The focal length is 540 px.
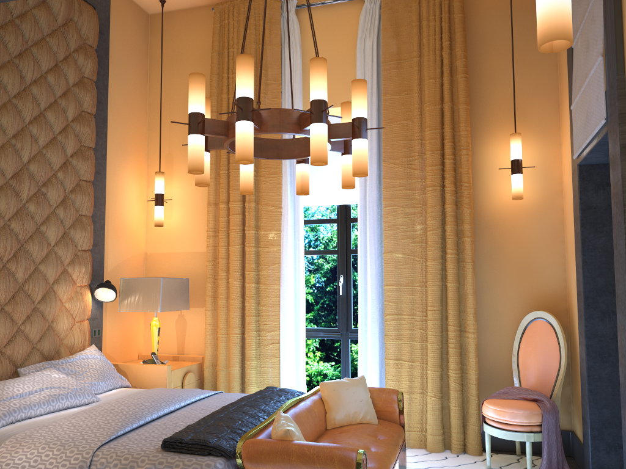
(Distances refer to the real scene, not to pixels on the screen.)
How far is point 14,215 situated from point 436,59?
352 cm

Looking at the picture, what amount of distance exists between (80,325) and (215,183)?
173 centimetres

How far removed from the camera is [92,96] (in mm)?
4607

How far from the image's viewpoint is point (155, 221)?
5202 millimetres

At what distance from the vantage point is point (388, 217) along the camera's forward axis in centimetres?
466

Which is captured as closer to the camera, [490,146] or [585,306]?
[585,306]

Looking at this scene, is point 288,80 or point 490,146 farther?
point 288,80

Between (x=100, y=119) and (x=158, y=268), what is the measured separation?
5.00ft

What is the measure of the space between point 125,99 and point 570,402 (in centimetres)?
477

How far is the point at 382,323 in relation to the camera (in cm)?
471

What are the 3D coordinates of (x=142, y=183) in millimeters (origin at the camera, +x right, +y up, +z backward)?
(-1723, 630, -5466)

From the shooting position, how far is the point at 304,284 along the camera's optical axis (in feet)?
16.2

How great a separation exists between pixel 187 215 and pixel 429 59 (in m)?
2.69

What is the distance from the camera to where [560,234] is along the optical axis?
14.5 ft

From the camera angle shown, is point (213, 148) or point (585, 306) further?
point (585, 306)

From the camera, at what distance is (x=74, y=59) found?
4452 millimetres

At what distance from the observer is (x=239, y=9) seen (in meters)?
5.18

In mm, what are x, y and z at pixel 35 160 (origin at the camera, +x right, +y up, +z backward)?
(-2058, 634, -4014)

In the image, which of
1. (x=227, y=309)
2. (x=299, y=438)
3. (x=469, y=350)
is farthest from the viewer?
(x=227, y=309)

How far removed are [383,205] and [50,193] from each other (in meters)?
2.67

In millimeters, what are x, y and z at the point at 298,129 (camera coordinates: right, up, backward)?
(-75, 613, -2842)

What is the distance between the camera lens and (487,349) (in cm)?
451

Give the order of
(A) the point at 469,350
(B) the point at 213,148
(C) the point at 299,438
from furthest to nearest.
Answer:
1. (A) the point at 469,350
2. (B) the point at 213,148
3. (C) the point at 299,438
